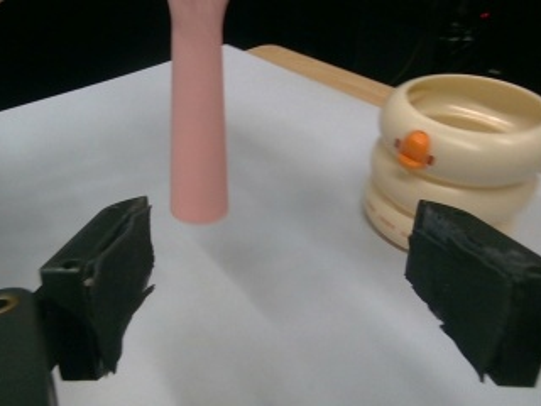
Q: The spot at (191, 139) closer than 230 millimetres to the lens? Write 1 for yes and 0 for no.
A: 1
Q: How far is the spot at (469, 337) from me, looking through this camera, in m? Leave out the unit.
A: 0.078
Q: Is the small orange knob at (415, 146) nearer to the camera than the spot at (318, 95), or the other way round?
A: small orange knob at (415, 146)
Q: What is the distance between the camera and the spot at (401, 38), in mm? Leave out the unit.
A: 1490
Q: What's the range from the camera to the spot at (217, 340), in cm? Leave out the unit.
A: 21.9
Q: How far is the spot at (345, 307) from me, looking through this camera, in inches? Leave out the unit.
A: 9.3
